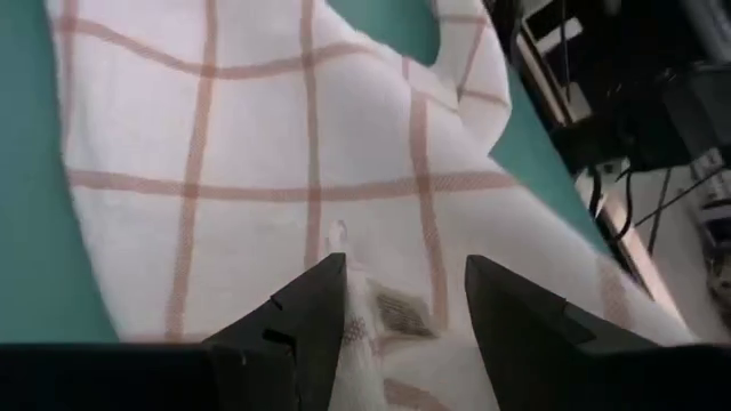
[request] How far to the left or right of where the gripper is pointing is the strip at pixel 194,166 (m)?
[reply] 0.100 meters to the left, more or less.
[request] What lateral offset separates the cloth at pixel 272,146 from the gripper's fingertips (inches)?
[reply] Close to 2.6 inches to the left.
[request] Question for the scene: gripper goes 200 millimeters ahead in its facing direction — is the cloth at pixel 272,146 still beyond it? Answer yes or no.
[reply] No.
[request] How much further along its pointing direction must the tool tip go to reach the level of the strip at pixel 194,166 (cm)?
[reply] Approximately 8.7 centimeters.
